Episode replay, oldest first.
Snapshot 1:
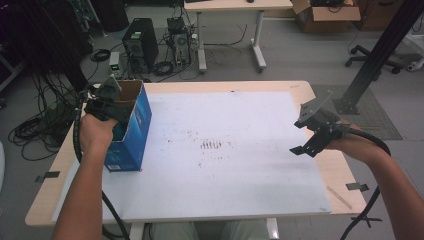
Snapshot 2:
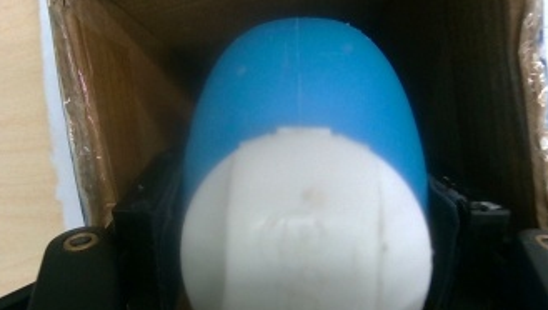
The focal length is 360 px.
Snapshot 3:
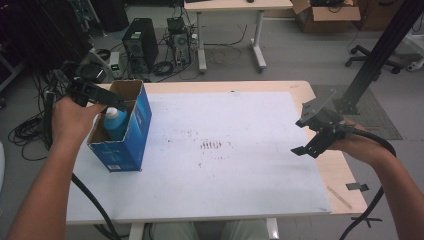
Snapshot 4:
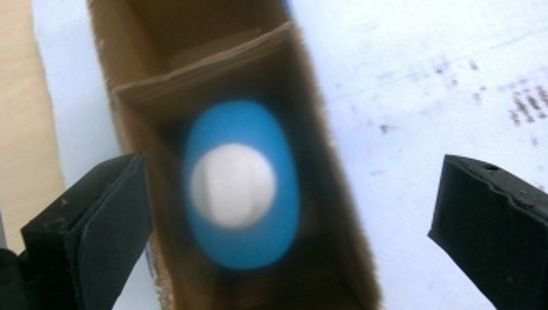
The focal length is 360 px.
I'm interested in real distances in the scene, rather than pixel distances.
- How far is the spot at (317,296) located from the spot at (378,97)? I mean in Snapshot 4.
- The distance is about 18.4 centimetres.
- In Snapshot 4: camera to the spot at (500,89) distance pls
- About 33.9 centimetres.
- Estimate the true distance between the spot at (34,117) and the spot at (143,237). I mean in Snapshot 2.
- It comes to 26.3 centimetres.
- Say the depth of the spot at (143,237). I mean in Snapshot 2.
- 7.1 centimetres.
